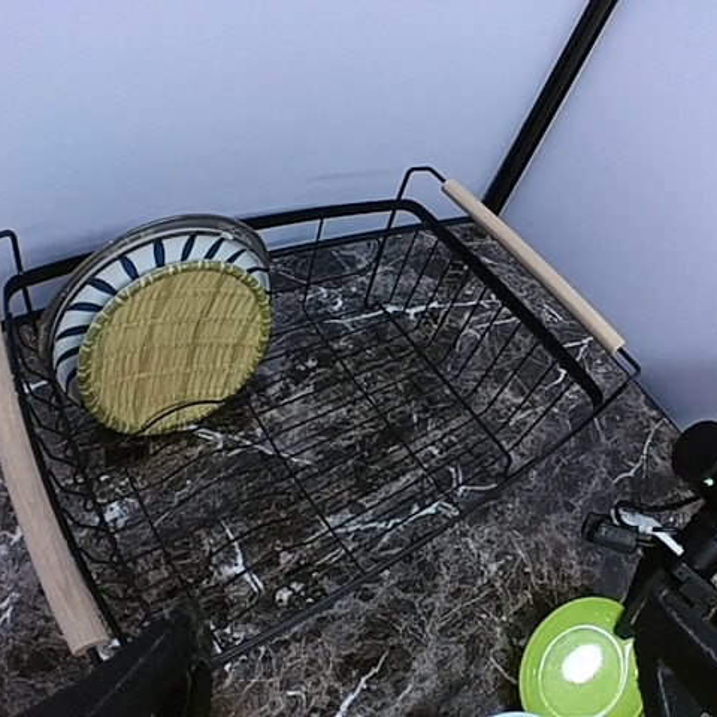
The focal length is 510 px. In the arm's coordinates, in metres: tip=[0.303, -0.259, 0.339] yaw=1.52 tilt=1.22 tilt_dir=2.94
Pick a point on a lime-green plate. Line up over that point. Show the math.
Lime-green plate: pixel (580, 671)
Spot straight below the gripper: (265, 715)
Gap right in the image ~ 0.285 m
Gap up in the image ~ 0.046 m
Image right, in the arm's axes = (cos(yaw), sin(yaw)) = (cos(1.52), sin(1.52)) = (0.051, 0.999)
Image up, in the arm's axes = (-sin(yaw), cos(yaw)) = (-0.999, 0.051)
Move = gap right * image right + gap up * image up = 0.285 * (0.051, 0.999) + 0.046 * (-0.999, 0.051) = (-0.031, 0.287) m
New position = tip + move = (0.303, -0.259) + (-0.031, 0.287) = (0.272, 0.028) m
Length of the move = sqrt((-0.031)**2 + 0.287**2) = 0.289 m
Lined up before the move (within 0.02 m)? 0.289 >= 0.02, so no
